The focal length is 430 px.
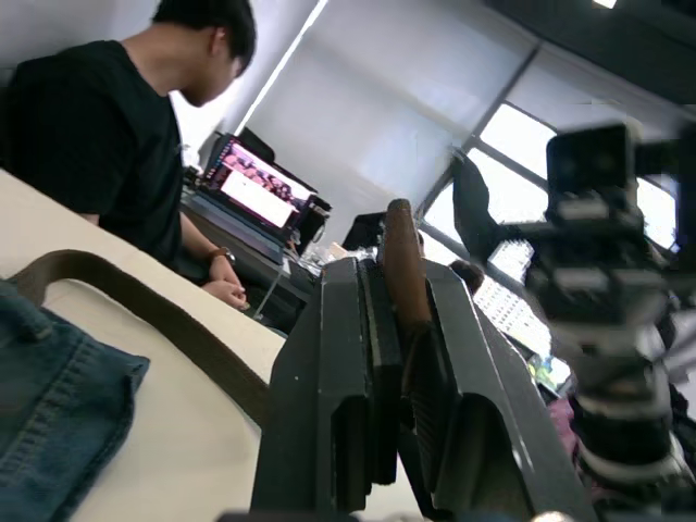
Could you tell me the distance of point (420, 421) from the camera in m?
0.068

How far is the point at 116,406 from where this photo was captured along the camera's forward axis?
10.76 inches

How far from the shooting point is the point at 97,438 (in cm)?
24.5

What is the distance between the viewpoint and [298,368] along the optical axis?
6.5cm

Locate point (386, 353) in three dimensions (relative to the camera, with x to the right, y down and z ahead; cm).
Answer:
(0.6, 1.4, 6.3)

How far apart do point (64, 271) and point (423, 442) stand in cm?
39.7

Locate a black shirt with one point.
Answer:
(98, 140)

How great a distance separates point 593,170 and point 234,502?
0.976 ft

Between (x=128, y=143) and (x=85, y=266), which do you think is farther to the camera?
(x=128, y=143)

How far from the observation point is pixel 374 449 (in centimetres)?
6.5

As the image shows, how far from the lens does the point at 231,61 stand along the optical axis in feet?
2.859

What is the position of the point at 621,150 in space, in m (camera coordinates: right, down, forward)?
(0.138, -0.055, 0.214)

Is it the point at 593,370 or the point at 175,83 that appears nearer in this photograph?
the point at 593,370

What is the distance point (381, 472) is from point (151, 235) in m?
0.909

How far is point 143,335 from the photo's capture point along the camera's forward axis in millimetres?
377

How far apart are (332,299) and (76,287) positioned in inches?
14.96

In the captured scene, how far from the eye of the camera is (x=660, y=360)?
259mm

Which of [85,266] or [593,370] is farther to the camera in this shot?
[85,266]
